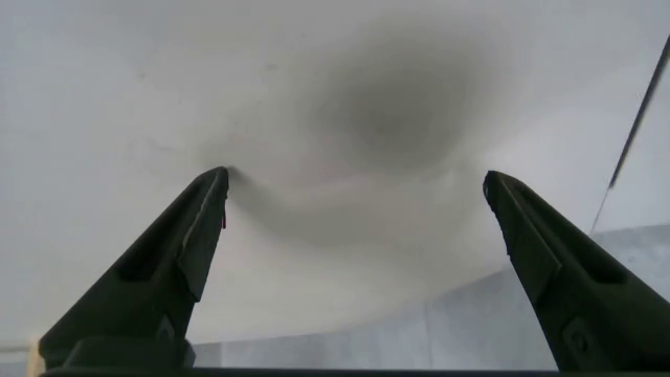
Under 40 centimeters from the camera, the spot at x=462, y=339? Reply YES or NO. NO.
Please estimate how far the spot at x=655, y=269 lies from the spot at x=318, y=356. ~63.0 centimeters.
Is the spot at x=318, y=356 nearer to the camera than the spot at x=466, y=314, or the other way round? The spot at x=466, y=314.
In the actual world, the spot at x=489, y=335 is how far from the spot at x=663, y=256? ~28.3 centimeters.
